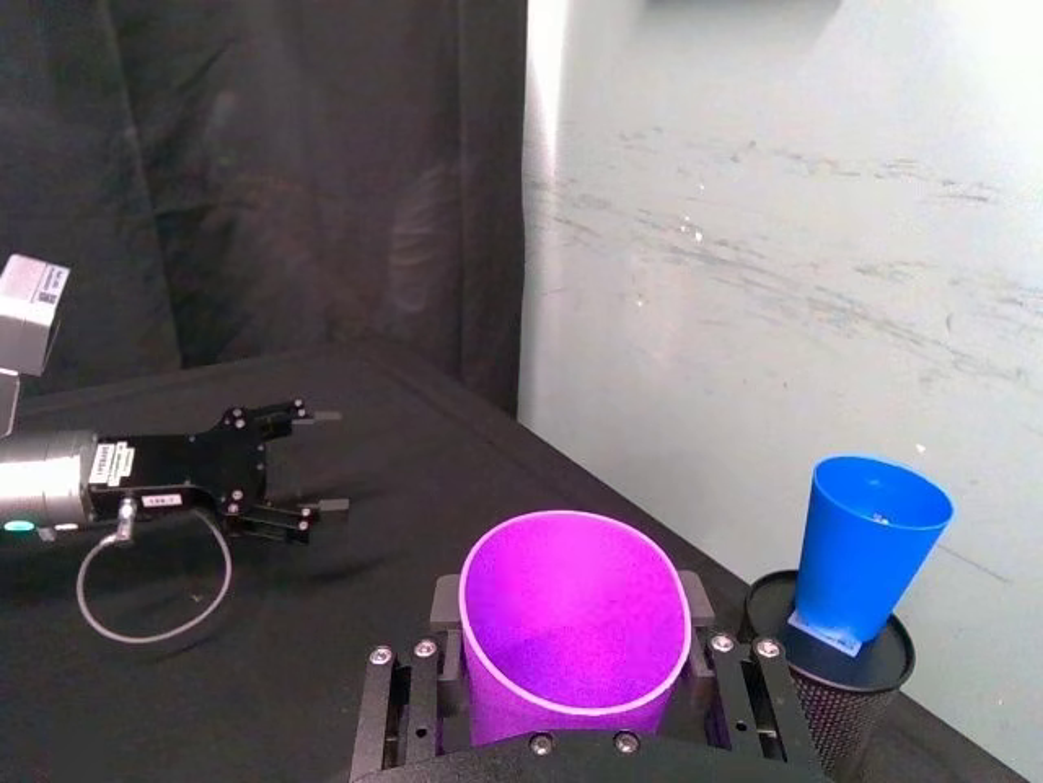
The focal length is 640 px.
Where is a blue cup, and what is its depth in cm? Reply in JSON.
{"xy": [864, 521], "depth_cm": 29.2}
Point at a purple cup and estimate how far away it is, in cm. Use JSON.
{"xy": [574, 604], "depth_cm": 16.8}
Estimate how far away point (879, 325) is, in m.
0.64
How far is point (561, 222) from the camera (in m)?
1.02
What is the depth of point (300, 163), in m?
0.80
